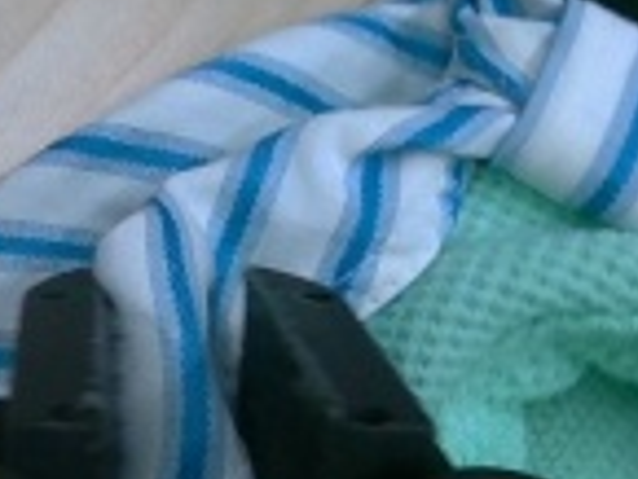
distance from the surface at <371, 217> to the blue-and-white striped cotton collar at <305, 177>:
1.2 centimeters.
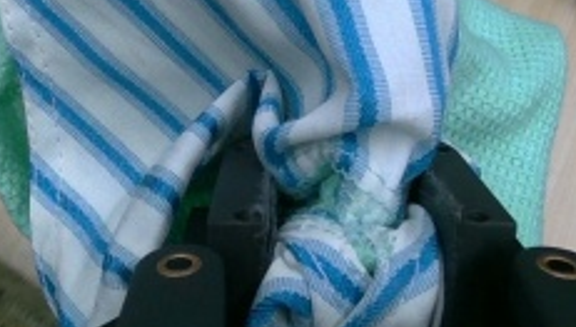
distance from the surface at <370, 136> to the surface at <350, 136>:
0.3 centimeters.
